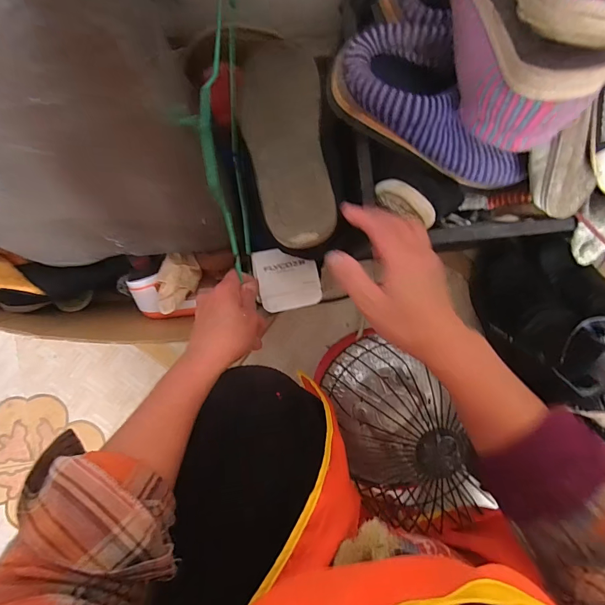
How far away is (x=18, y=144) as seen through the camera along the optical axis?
0.290 m

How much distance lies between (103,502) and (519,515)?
29.6cm

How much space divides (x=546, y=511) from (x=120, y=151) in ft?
1.421

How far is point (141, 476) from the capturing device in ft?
0.909

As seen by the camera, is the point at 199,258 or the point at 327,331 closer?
the point at 199,258

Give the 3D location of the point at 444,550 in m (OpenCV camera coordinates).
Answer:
(0.146, 0.255, 0.384)

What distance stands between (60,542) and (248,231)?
328 mm

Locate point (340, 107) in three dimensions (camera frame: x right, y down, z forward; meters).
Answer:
(0.038, -0.194, 0.372)

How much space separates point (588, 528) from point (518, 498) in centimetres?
4.2

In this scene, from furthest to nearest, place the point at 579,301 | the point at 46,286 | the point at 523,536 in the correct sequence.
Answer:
the point at 579,301, the point at 46,286, the point at 523,536

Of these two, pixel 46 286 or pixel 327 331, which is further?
pixel 327 331

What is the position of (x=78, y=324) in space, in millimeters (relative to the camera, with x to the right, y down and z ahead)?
(-327, 32, 545)

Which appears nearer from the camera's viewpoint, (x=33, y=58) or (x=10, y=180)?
(x=33, y=58)

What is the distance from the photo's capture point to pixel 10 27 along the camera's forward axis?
8.88 inches

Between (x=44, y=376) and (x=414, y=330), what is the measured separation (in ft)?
1.967

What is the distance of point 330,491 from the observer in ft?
1.101

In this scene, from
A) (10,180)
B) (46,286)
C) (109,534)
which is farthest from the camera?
(46,286)

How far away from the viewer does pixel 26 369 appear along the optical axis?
59.9 centimetres

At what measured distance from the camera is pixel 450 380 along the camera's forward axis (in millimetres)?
276

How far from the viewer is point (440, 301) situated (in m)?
0.283

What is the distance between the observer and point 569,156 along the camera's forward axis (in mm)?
350

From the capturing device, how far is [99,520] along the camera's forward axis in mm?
247

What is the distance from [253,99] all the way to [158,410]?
34.3cm
